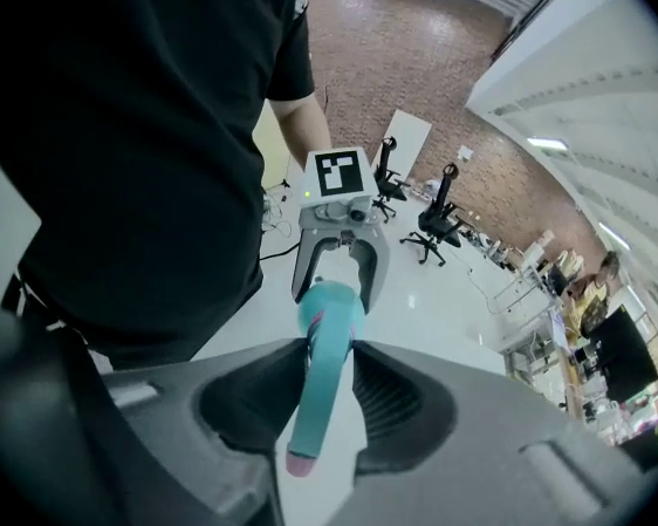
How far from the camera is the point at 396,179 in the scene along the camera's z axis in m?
2.04

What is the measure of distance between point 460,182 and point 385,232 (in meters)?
2.80

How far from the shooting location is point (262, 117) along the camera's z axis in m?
1.40

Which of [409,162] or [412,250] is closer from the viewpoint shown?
[412,250]

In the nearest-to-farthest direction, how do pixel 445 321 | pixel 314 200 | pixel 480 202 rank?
1. pixel 314 200
2. pixel 445 321
3. pixel 480 202

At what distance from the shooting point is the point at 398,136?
10.247 ft

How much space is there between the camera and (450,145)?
2.88m

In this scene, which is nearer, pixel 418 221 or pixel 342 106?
pixel 418 221

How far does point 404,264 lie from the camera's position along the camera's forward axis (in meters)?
1.87

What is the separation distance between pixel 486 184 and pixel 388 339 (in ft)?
13.76

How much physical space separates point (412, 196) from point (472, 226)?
8.304 feet

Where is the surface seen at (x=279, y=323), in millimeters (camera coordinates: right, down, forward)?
(-107, 131, 365)

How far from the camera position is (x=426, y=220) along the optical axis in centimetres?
180.5

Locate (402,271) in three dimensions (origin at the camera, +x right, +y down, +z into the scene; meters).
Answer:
(0.765, 0.091, 1.772)

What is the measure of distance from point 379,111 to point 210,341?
4.65 metres

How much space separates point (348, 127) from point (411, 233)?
123.31 inches

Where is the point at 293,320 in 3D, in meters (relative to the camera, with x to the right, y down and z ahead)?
(-0.078, 0.127, 0.379)

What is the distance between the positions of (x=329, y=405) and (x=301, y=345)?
1.47 inches

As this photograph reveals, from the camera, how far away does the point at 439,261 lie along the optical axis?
2.13 meters

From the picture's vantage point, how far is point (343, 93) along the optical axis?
3071 mm

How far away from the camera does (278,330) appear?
35.4 centimetres

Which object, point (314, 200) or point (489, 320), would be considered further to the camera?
point (489, 320)

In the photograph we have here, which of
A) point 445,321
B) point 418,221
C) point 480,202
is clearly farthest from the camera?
point 480,202
